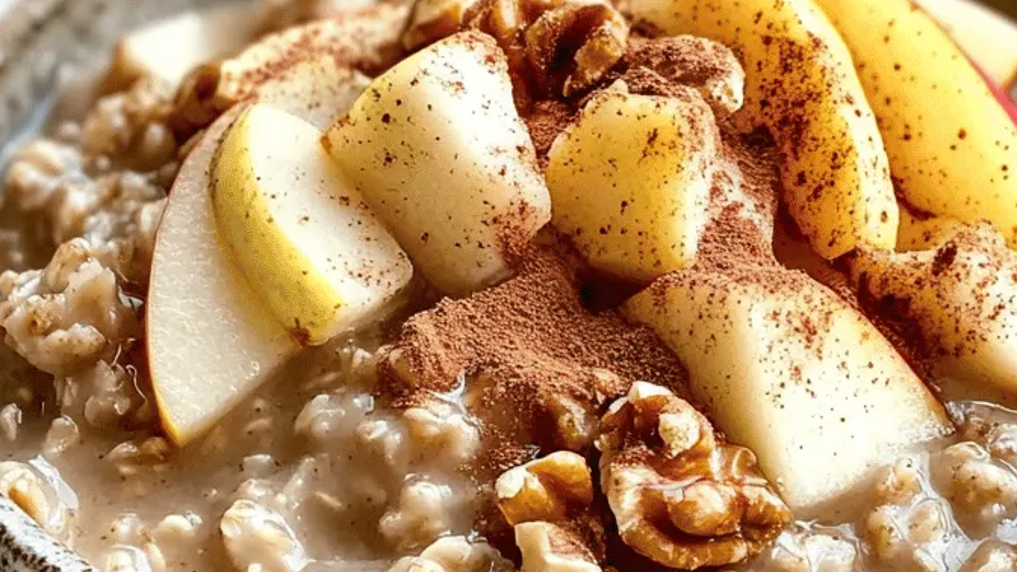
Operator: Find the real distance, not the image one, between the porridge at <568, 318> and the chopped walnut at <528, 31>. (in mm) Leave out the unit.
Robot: 34
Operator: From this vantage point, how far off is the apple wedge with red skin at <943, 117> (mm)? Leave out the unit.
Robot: 383
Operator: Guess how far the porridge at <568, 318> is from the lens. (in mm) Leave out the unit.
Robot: 370
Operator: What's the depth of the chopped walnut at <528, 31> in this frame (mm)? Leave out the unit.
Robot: 384
